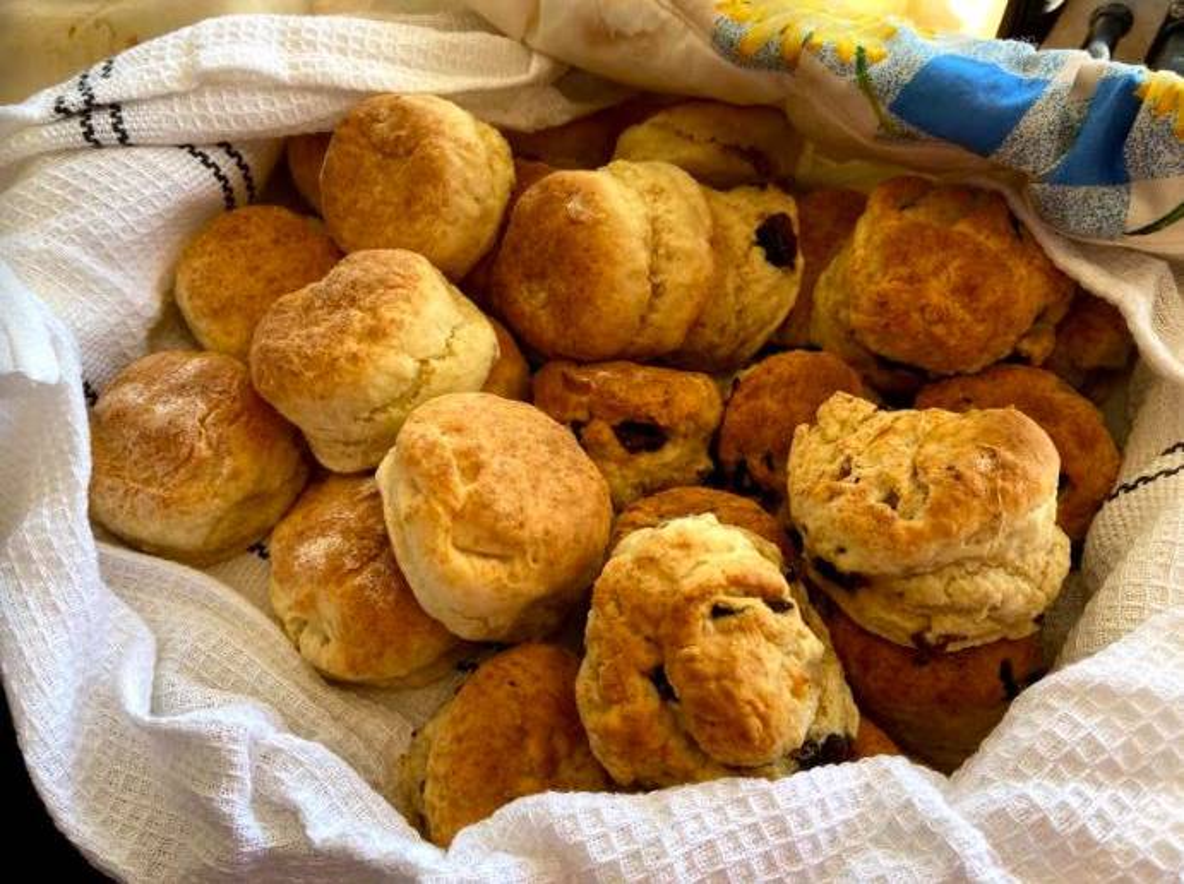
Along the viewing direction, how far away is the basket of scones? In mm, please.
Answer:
477
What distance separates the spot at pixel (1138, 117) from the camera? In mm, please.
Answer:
447
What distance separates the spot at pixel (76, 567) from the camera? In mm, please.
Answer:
426
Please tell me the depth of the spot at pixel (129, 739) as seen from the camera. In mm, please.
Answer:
421
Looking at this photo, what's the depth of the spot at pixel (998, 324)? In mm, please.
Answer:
468
